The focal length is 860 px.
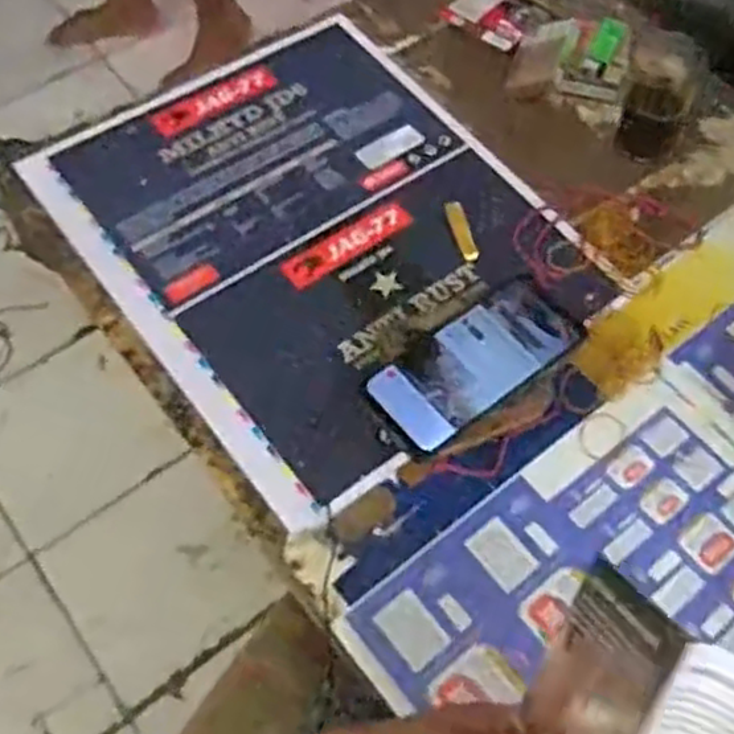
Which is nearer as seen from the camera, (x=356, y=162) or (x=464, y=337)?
(x=464, y=337)

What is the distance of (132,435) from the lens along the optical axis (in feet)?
4.719

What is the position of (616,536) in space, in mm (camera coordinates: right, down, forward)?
(175, 119, 588)

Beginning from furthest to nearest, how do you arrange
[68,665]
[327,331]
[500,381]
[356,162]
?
1. [68,665]
2. [356,162]
3. [327,331]
4. [500,381]

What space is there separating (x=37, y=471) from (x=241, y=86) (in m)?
0.855

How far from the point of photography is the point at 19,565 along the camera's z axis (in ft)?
4.571

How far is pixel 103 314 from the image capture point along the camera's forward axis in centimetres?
70.0

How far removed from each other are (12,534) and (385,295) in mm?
955

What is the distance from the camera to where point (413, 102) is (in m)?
0.801

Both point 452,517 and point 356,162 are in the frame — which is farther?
point 356,162

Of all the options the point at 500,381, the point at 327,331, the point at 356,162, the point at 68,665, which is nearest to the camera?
the point at 500,381

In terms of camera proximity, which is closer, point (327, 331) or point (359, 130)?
point (327, 331)

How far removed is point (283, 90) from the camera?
0.815 metres

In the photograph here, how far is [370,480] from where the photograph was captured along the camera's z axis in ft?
2.024

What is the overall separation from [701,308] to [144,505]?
3.261 ft

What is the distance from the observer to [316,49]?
0.837m

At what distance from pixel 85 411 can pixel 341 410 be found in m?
0.932

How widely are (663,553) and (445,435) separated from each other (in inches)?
6.88

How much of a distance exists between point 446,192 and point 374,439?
0.244 meters

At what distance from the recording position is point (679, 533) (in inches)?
23.09

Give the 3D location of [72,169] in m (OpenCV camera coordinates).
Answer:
(-0.249, -0.169, 0.779)

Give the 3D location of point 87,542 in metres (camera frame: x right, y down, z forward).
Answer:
(-0.423, 0.271, 1.400)

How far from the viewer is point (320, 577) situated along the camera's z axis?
58.1 cm
